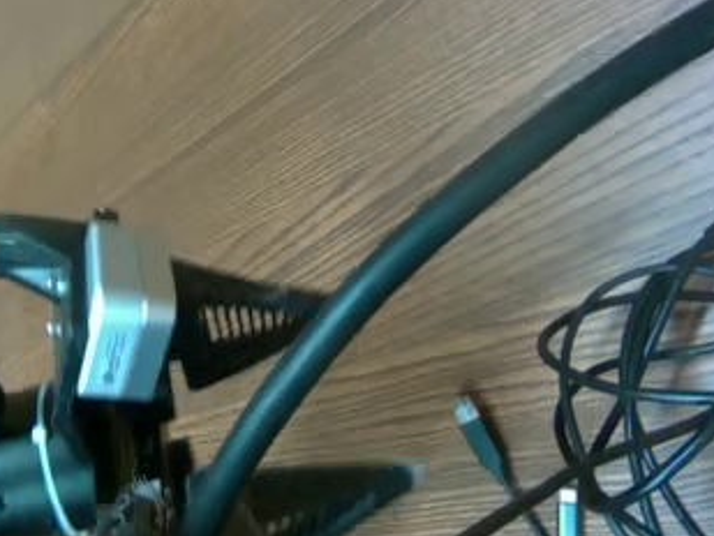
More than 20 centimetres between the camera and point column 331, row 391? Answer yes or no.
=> yes
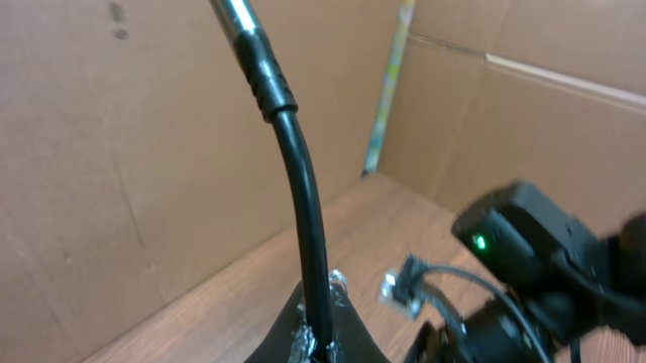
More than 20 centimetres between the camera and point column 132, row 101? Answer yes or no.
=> yes
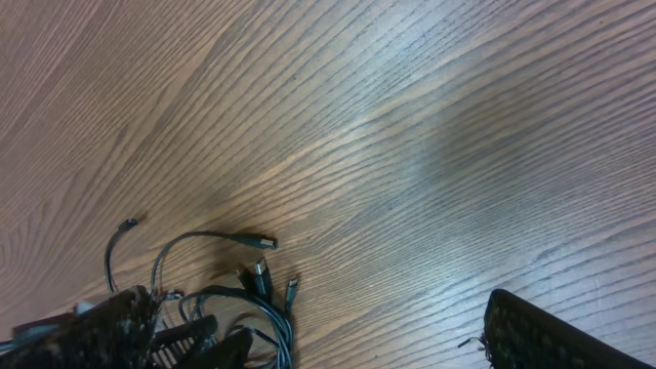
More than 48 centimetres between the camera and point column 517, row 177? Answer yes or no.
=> no
